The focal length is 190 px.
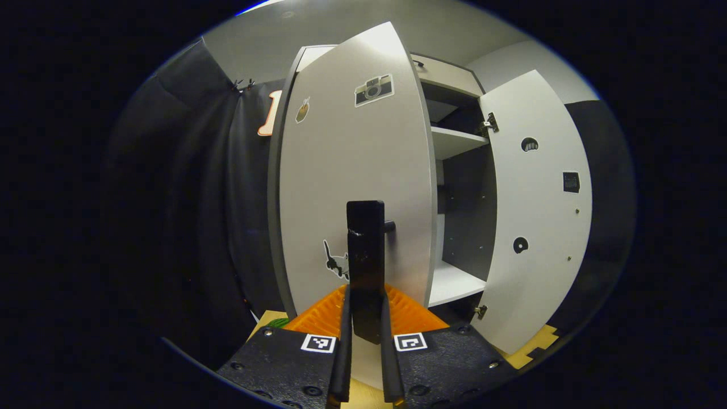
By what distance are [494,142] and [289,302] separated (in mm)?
598

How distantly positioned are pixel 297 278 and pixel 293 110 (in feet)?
1.042

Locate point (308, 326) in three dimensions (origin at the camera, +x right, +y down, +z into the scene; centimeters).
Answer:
(-3.0, 7.4, 7.5)

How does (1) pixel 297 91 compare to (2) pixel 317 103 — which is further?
(1) pixel 297 91

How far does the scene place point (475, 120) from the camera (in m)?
0.379

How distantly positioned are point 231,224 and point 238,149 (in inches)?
15.37

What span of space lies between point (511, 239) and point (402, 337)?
391 millimetres

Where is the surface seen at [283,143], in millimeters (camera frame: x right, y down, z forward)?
(-135, -122, 269)

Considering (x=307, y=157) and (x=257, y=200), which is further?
(x=257, y=200)

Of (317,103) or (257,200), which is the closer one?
(317,103)

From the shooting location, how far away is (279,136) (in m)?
0.268

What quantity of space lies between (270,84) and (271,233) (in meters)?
0.952

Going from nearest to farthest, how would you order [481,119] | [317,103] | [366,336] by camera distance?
[366,336]
[317,103]
[481,119]

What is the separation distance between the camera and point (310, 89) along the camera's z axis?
0.224 m

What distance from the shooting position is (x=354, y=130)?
16.3cm

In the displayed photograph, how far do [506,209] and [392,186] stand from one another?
350mm

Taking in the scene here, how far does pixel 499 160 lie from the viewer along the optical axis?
1.061 feet

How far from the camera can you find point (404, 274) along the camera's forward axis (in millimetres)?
136

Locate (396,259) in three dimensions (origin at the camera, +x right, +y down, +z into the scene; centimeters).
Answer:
(2.7, 4.9, 14.0)

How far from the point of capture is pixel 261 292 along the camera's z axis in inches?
27.39

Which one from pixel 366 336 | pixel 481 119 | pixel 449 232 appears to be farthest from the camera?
pixel 449 232

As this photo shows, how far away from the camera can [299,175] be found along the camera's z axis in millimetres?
233

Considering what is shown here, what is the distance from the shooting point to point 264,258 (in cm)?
69.9
